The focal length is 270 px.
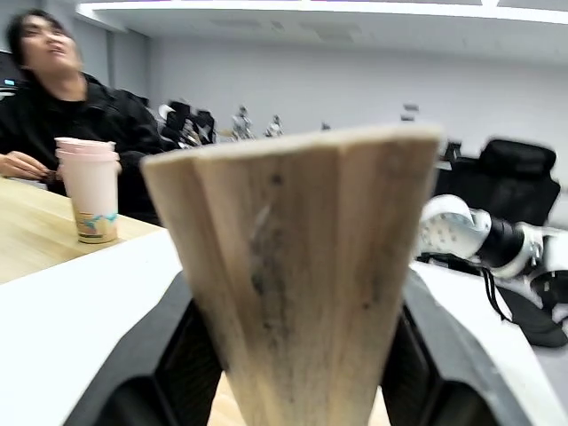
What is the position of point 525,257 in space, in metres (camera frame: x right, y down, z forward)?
(0.282, 0.030, 0.323)

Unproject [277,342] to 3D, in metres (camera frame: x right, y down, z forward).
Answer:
(-0.003, 0.024, 0.060)

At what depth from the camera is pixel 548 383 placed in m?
0.329

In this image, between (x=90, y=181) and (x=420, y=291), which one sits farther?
(x=90, y=181)

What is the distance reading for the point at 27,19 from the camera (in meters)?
0.835

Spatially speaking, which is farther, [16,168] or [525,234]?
[16,168]

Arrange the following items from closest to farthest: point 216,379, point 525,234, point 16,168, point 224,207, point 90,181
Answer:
1. point 224,207
2. point 216,379
3. point 525,234
4. point 90,181
5. point 16,168

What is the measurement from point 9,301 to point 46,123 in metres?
0.890

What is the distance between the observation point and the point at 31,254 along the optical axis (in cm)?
42.1

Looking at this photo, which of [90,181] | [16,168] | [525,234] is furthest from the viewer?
[16,168]

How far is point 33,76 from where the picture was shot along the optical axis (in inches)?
34.91

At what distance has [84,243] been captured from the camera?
475 millimetres

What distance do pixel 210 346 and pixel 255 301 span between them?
2.3 cm

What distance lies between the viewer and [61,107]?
0.920 metres

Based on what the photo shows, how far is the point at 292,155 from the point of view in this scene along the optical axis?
4.4 cm

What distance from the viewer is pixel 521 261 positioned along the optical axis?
0.326 meters

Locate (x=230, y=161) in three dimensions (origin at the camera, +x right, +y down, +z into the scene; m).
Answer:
(-0.010, -0.012, 0.045)

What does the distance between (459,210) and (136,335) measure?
0.344 m

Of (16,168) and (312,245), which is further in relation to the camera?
(16,168)

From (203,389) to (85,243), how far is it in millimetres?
535

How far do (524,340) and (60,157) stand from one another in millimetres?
798

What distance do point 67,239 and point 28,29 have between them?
884 mm

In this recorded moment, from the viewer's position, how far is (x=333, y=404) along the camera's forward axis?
69 millimetres
